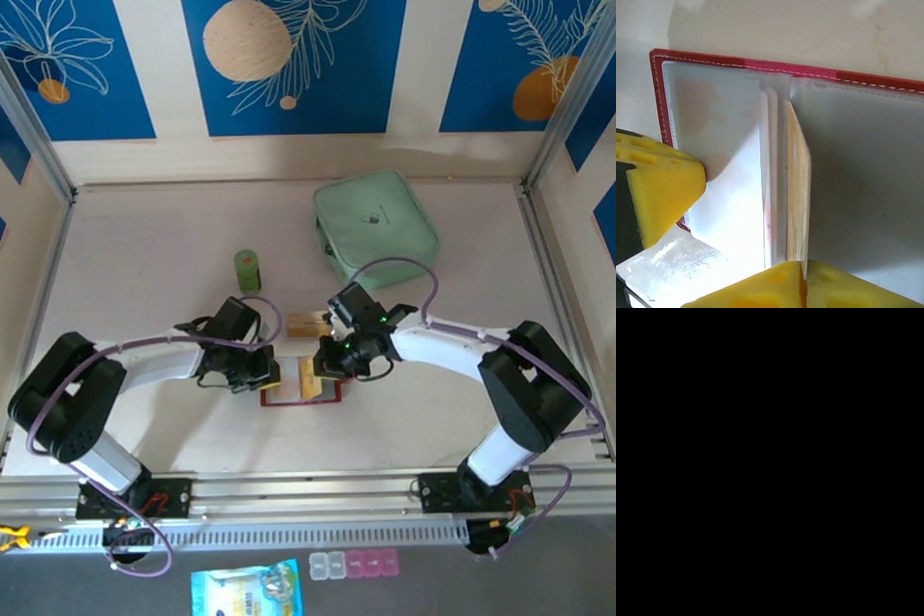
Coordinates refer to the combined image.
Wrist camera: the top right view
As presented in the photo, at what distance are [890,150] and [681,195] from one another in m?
0.090

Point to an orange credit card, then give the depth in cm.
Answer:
[797,182], 10.5 cm

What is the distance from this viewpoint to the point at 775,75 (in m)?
0.117

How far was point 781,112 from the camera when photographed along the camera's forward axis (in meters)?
0.115

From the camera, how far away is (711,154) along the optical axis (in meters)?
0.144

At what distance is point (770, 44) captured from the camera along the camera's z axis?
118 millimetres

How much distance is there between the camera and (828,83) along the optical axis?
104 mm

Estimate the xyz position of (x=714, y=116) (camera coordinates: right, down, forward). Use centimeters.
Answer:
(-2.3, -1.6, 13.4)

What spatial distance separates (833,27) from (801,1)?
0.049 feet

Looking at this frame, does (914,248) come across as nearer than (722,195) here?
Yes

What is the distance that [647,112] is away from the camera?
0.188 metres

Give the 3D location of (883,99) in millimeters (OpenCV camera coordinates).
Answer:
(35, -17, 92)

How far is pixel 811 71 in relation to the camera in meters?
0.109

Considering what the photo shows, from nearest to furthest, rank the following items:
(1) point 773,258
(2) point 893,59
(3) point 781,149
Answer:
(2) point 893,59, (3) point 781,149, (1) point 773,258

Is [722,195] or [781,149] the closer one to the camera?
[781,149]

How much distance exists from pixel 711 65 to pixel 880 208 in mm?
91

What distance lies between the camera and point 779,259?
0.140 meters
